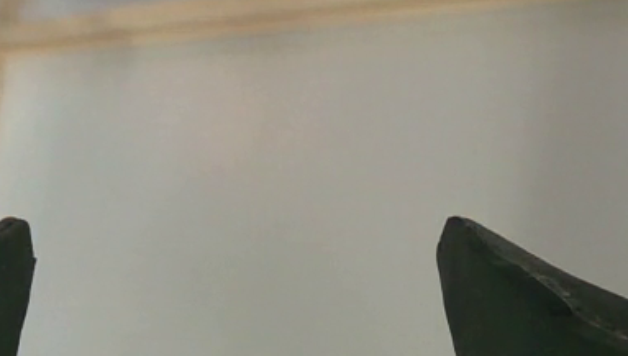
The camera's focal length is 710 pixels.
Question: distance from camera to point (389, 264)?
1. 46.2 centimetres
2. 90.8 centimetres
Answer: 1.

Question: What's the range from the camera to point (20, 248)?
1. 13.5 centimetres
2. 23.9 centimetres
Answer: 1.

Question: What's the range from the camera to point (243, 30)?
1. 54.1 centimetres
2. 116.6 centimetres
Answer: 1.

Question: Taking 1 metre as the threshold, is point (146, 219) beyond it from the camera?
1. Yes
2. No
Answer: 2.

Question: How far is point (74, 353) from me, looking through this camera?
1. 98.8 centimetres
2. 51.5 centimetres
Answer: 2.

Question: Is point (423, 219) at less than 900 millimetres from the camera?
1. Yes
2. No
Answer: 1.

